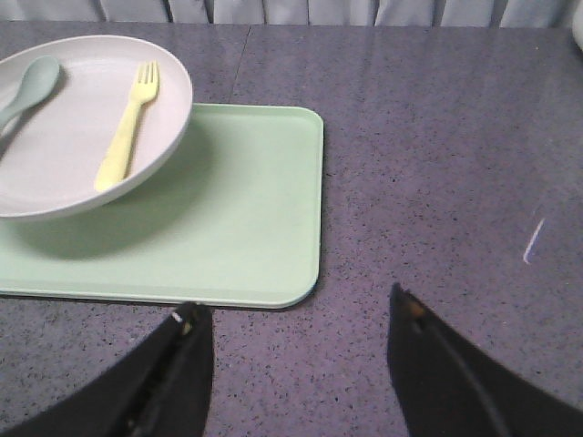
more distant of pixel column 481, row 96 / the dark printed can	dark printed can not found
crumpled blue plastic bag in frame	no
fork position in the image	column 127, row 127
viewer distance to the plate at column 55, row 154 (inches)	18
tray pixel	column 247, row 218
